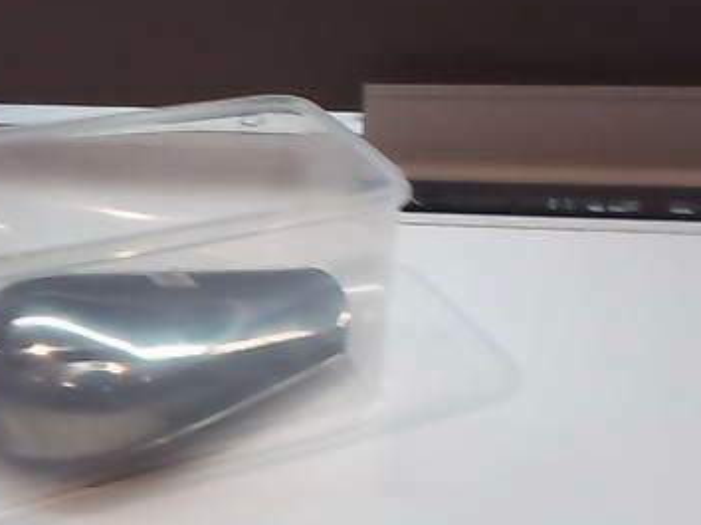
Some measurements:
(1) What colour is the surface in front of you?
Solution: White
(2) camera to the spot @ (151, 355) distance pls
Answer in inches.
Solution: ~13.7 inches.
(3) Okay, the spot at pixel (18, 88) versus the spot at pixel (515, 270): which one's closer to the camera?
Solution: The spot at pixel (515, 270).
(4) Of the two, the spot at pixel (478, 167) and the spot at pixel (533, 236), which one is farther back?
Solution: The spot at pixel (478, 167).
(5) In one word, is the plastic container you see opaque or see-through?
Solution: See-through
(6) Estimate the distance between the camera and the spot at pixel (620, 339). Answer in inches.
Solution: ~17.5 inches.
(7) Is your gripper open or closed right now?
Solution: Can't tell, gripper not visible
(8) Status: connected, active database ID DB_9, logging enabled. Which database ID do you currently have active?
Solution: DB_9
